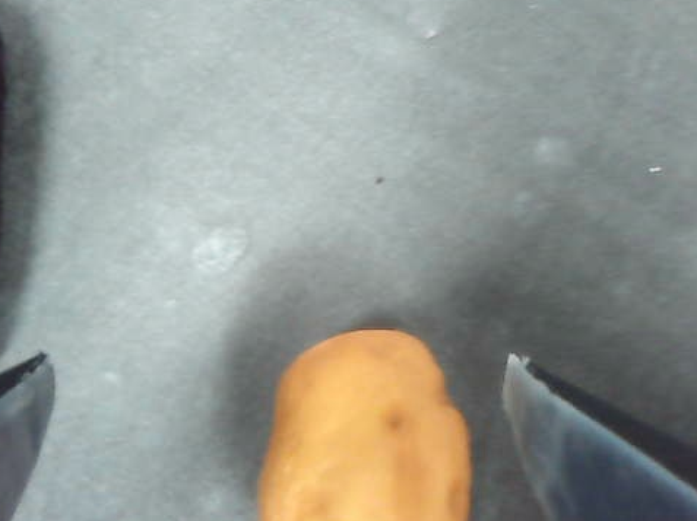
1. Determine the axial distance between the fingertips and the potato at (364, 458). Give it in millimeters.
36mm
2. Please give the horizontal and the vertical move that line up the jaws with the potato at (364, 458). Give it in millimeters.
Right 21mm / down 51mm
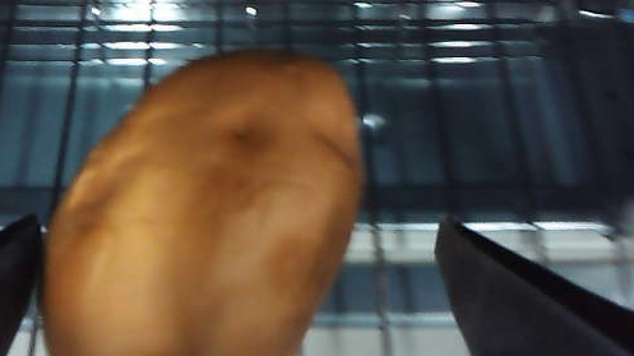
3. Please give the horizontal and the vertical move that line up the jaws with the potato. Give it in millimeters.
Left 6mm / up 19mm
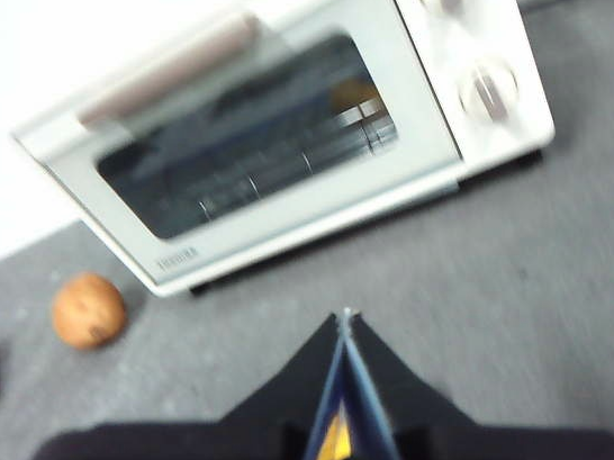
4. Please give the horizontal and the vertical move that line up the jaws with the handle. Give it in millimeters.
Left 109mm / up 49mm
